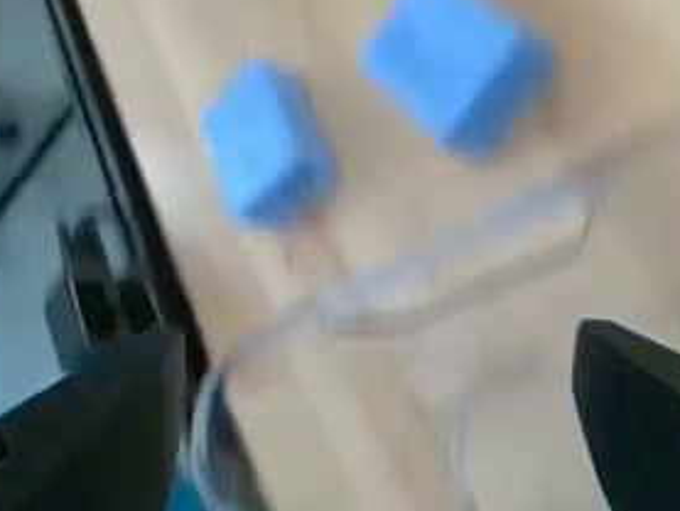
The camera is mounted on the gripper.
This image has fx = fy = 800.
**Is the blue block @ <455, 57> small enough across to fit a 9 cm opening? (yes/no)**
Yes.

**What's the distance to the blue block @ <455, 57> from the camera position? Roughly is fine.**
27 cm.

